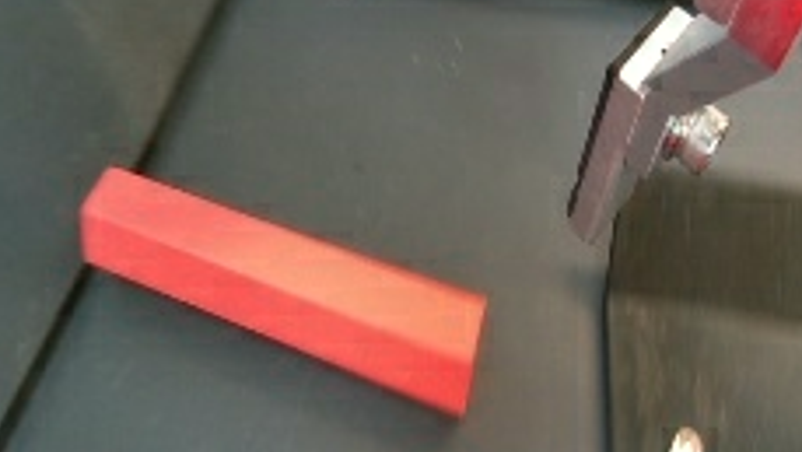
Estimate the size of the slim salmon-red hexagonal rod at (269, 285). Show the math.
Real span ≈ 15.0 cm
Edges: (82, 220), (476, 358)
Span in the image = sqrt((476 - 82)^2 + (358 - 220)^2) = 417 px
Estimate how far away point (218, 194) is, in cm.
24.2
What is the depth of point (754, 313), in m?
0.206
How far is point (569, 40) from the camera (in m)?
0.292
